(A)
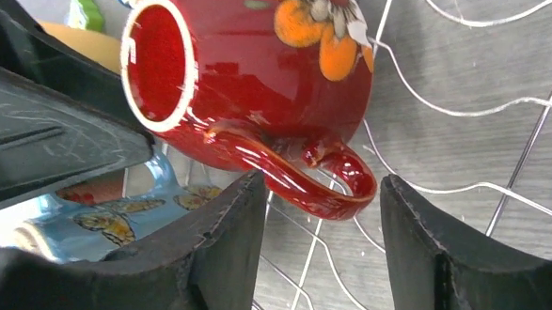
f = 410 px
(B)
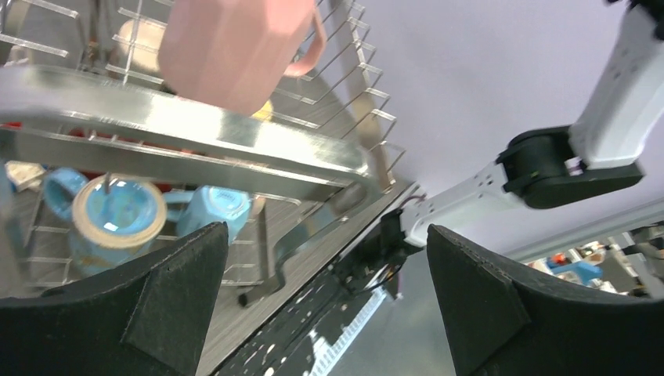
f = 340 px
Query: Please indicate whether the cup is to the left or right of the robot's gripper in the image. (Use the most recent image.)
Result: left
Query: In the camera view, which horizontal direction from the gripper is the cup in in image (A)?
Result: left
